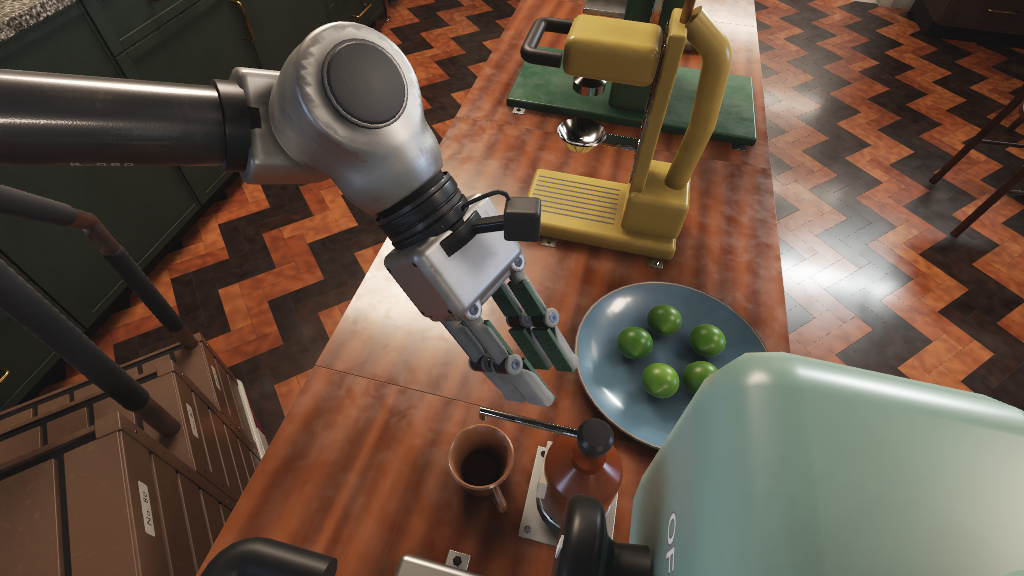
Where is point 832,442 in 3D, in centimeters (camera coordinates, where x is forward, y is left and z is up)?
(11.4, -7.1, -3.4)

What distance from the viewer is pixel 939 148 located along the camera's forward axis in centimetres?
254.8

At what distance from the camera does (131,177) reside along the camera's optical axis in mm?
1696

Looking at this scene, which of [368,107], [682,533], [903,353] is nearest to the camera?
[682,533]

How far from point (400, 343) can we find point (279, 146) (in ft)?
1.28

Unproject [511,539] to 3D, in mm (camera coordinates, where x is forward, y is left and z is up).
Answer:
(557, 1, -271)

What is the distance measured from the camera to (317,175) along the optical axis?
0.39 m

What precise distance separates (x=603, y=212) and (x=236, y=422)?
3.378ft

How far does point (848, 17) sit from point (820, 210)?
6.907ft

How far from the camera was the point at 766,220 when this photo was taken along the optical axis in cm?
88.1

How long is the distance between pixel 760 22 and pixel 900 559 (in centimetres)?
403.1

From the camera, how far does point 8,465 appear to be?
638 mm

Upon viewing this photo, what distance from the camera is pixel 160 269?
1.94 metres

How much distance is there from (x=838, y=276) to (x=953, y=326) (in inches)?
15.76

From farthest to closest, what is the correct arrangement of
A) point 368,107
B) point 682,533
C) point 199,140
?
1. point 199,140
2. point 368,107
3. point 682,533

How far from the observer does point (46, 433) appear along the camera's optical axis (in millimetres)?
906

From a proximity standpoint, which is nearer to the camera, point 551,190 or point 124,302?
point 551,190

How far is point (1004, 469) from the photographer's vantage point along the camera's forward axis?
0.11 metres

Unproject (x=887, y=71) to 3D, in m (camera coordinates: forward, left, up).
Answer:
(3.010, -2.183, 1.259)

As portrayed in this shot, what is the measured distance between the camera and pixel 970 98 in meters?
2.85

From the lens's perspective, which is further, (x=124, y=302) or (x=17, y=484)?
(x=124, y=302)

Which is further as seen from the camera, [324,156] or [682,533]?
[324,156]

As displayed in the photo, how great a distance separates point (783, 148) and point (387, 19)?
2.43 m
